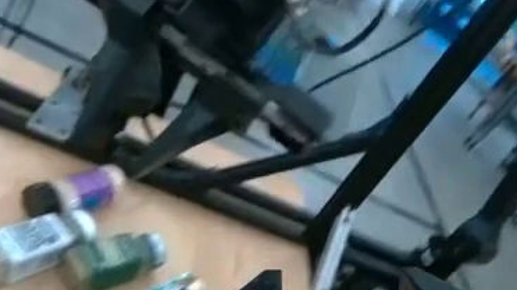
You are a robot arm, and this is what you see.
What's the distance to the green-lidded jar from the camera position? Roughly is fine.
About 18 inches.
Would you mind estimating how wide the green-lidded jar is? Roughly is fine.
About 2 inches.
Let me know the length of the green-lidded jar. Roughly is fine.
About 4 inches.
